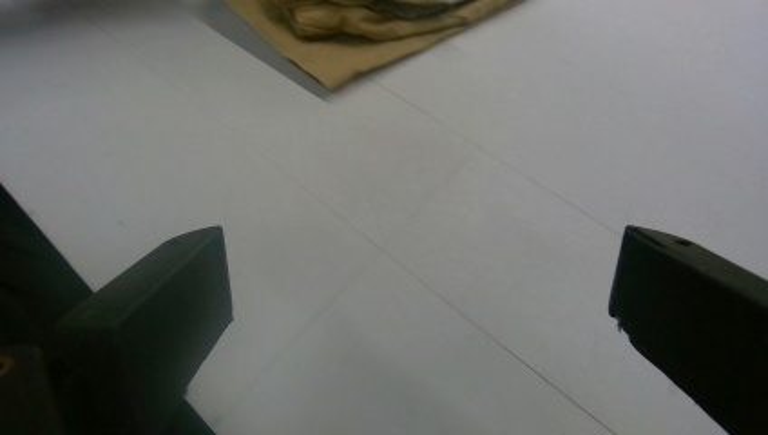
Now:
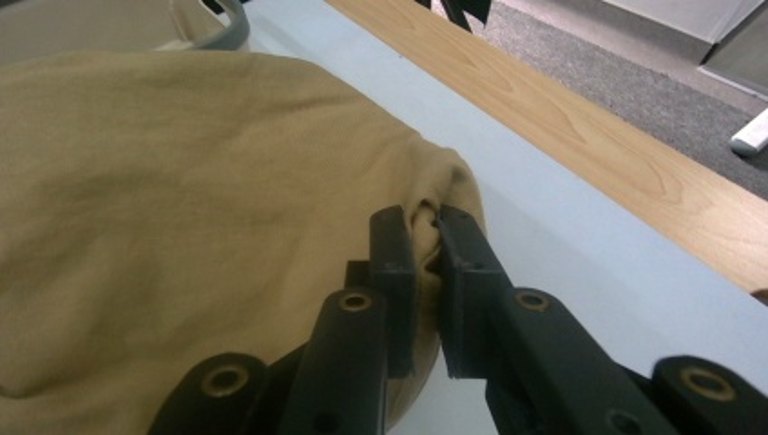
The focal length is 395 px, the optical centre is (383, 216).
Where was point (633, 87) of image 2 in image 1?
out of view
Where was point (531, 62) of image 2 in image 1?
out of view
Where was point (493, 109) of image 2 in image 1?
out of view
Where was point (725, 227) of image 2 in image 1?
out of view
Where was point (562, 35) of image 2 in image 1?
out of view
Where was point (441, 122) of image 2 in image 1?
out of view
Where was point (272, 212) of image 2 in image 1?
out of view
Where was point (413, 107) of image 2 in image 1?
out of view
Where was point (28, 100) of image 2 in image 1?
out of view
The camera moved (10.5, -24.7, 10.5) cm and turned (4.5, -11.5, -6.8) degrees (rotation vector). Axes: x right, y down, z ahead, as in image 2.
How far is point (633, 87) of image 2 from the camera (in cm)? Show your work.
Same point in image 1: out of view, so can't triangulate
Depth by eye: about 129.8 cm
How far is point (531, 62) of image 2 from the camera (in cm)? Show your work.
Same point in image 1: out of view, so can't triangulate
Depth by eye: about 138.9 cm
